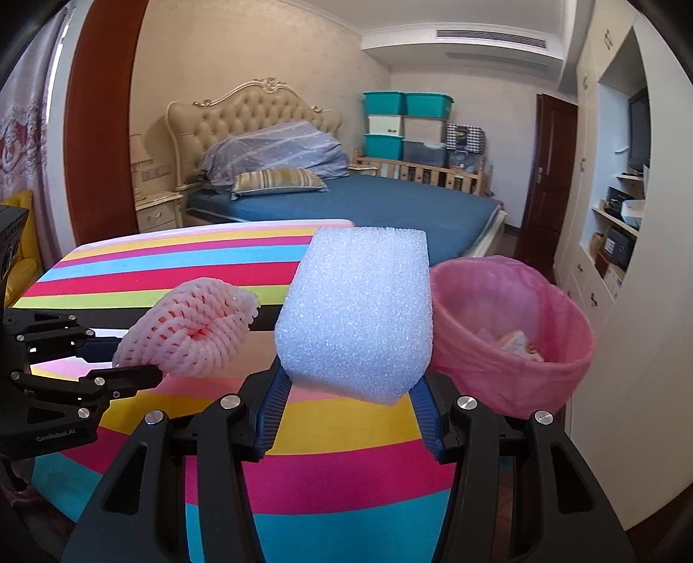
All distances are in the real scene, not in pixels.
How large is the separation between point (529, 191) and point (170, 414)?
406.8 centimetres

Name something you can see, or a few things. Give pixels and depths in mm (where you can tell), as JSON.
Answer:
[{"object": "pink bag", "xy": [511, 338], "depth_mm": 271}, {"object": "blue bed", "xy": [368, 208], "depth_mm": 1217}, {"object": "white foam block", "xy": [357, 312], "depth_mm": 88}, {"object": "bin stand white cupboards", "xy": [628, 303]}]

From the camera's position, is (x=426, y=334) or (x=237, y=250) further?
(x=237, y=250)

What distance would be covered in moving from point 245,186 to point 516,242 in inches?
128.48

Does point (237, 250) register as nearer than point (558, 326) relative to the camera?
No

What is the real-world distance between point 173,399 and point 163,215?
1.805 metres

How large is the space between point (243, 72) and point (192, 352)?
106.37 inches

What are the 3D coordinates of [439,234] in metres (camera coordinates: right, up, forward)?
(0.340, 0.191, 0.946)

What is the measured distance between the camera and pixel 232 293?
174mm

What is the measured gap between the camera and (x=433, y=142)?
282.7 cm

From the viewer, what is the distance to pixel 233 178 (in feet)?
5.257

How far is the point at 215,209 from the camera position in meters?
1.497

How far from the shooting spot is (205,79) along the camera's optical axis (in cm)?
149.0

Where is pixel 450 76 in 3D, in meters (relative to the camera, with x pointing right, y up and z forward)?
(1.542, 3.167, 2.896)

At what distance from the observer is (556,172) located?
2.478 metres

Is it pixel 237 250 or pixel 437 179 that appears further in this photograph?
pixel 437 179

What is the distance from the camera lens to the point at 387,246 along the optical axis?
0.355ft

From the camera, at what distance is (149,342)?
0.126 meters
